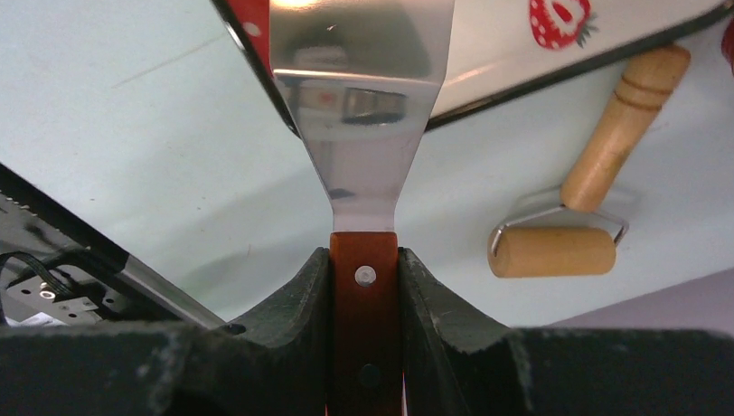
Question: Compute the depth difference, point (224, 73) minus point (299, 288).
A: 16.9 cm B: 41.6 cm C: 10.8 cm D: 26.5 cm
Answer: C

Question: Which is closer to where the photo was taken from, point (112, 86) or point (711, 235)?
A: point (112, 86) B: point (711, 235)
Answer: A

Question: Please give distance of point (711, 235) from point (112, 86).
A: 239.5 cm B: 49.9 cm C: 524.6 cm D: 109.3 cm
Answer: B

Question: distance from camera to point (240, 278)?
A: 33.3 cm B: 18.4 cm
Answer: A

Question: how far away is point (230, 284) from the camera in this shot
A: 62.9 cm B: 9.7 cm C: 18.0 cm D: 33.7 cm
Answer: D

